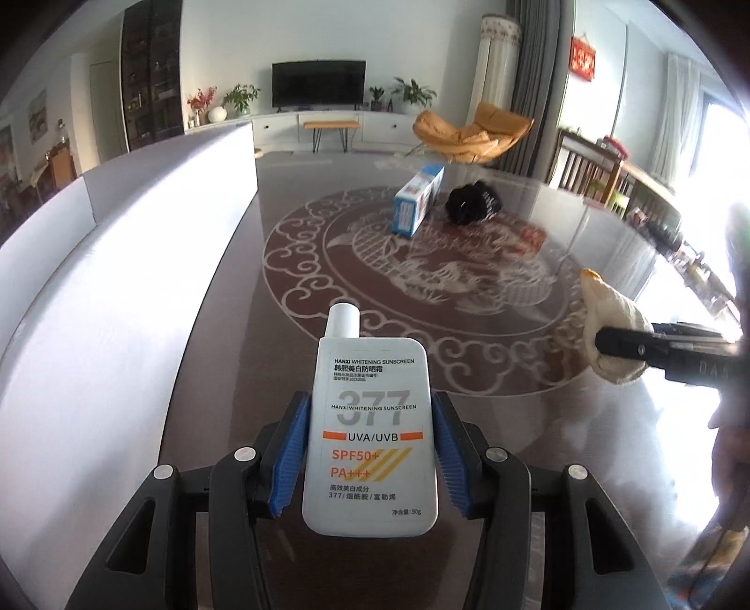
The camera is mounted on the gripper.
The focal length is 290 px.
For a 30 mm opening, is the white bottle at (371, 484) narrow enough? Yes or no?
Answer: No
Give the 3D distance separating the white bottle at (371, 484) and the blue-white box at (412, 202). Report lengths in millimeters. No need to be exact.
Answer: 233 mm
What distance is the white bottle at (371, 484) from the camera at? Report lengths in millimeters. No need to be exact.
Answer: 84 mm
